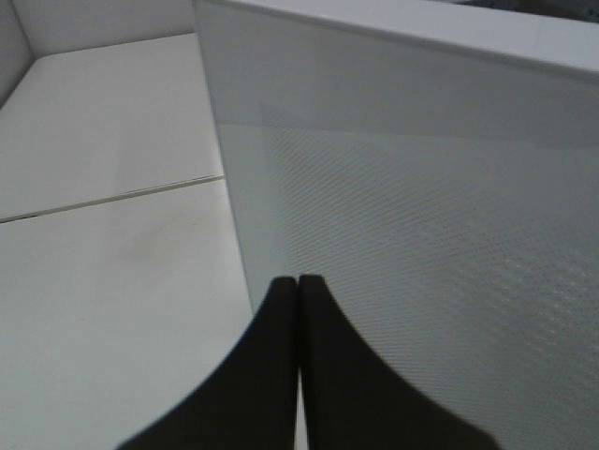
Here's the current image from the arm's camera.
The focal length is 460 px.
* **viewer distance to the point at (28, 297):** 445 mm
* **the point at (172, 138) z distance from camera:** 667 mm
* **the point at (174, 266) camera depth:** 453 mm
* **farther one between the point at (312, 294) and the point at (63, 246):** the point at (63, 246)
* **nearer to lens (the point at (71, 403) / the point at (371, 361)):** the point at (371, 361)
* **straight-line distance the point at (172, 138) to the point at (63, 246):** 226 mm
